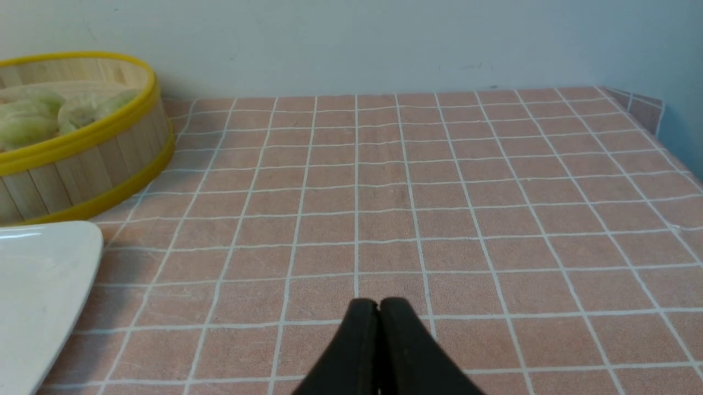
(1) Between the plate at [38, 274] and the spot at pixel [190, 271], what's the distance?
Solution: ~10.7 centimetres
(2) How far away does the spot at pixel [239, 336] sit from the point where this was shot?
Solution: ~31.2 centimetres
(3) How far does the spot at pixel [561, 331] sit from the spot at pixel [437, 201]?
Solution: ~15.5 centimetres
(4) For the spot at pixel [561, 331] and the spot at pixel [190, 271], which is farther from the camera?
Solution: the spot at pixel [190, 271]
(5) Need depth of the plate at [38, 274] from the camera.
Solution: ~35.7 centimetres
